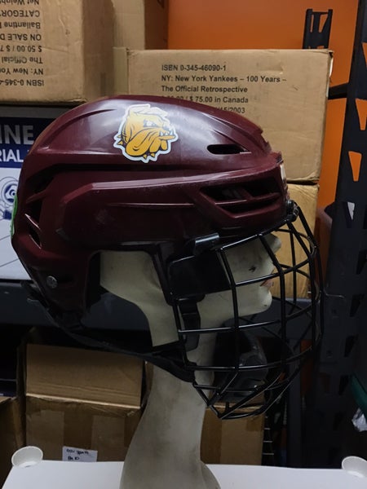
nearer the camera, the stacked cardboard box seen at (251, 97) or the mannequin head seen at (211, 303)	the mannequin head
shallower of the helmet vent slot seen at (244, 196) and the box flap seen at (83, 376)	the helmet vent slot
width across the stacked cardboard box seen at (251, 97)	0.30 meters
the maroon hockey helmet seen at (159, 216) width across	0.25 meters
